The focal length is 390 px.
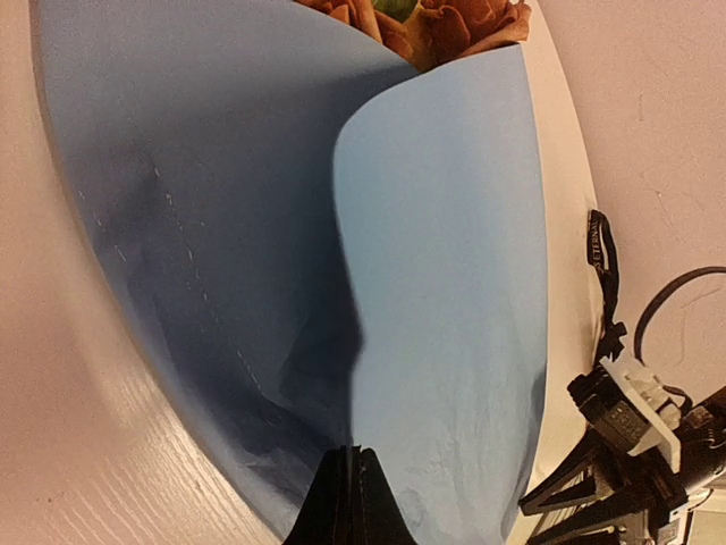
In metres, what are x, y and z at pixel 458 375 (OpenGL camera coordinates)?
(0.063, -0.065, -0.217)

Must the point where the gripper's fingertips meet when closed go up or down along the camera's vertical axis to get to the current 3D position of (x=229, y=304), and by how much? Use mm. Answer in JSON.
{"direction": "up", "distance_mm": 37}

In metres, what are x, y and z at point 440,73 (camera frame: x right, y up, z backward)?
(0.055, 0.120, -0.217)

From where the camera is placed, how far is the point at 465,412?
0.22 metres

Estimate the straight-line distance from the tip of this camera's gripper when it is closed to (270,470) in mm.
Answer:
68

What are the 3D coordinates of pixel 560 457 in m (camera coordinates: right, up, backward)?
(0.260, -0.240, -0.396)

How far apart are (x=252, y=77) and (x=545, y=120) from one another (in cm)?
38.4

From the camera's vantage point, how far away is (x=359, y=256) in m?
0.18

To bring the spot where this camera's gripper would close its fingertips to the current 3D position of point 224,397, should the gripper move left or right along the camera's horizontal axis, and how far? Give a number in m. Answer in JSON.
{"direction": "left", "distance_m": 0.049}

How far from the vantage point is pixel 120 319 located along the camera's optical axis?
0.11 m

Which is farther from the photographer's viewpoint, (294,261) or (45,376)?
(294,261)

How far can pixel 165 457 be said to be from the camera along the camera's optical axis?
4.68 inches

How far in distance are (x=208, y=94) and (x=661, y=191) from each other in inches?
25.95

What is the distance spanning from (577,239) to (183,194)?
0.48 metres

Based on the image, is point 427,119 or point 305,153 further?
point 427,119

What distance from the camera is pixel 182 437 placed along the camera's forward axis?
0.12m

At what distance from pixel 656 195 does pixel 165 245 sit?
0.68 m

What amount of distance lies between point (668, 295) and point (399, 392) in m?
0.62

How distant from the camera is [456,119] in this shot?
0.744 feet

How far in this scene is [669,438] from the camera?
6.17 inches

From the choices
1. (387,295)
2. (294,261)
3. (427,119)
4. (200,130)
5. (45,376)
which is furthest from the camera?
(427,119)

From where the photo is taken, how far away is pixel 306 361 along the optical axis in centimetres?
15.4

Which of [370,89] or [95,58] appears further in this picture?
[370,89]

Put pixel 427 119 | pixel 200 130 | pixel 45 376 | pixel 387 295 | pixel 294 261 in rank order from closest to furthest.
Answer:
pixel 45 376
pixel 200 130
pixel 294 261
pixel 387 295
pixel 427 119

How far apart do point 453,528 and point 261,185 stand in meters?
0.25

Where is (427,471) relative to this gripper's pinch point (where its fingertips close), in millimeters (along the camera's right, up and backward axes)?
(42, -68, -106)

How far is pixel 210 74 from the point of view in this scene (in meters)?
0.14
